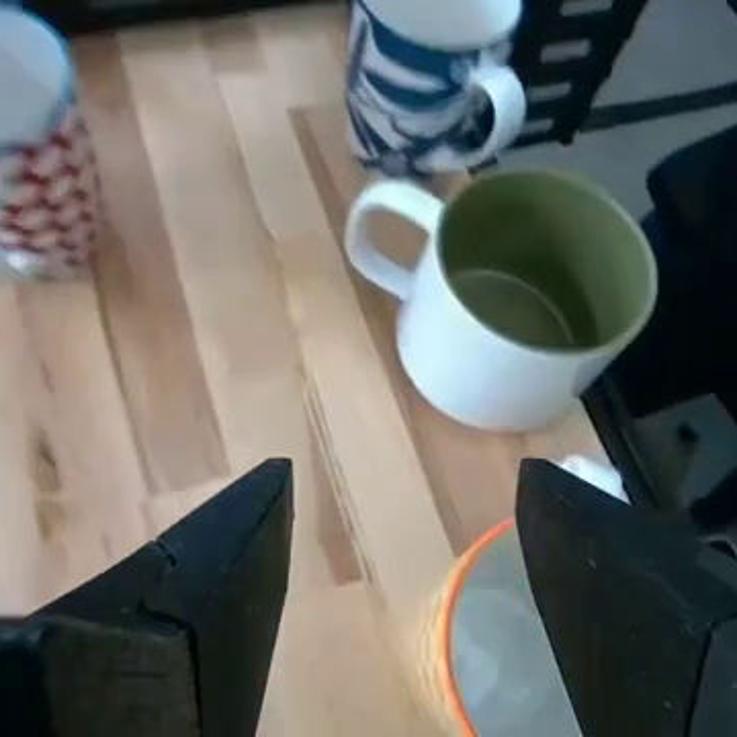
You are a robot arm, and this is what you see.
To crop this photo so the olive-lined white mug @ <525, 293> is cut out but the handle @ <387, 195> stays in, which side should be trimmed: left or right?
Right
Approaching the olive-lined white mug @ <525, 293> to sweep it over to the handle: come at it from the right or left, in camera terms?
Right
